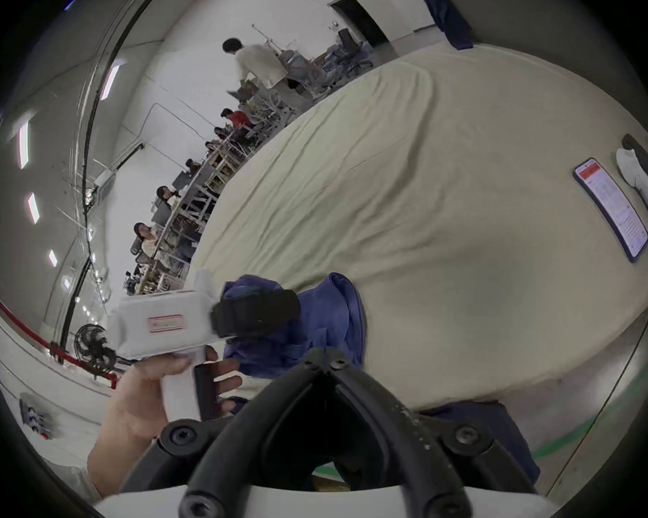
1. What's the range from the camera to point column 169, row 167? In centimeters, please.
around 671.9 centimetres
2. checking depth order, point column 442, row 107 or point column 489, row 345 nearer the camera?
point column 489, row 345
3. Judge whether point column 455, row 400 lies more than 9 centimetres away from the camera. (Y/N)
Y
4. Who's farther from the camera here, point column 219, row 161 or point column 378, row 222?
point column 219, row 161
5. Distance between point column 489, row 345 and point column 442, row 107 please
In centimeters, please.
around 50.7 centimetres
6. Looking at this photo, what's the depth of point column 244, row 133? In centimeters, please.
around 406.1 centimetres
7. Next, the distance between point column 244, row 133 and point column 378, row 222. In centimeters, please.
around 513.7 centimetres
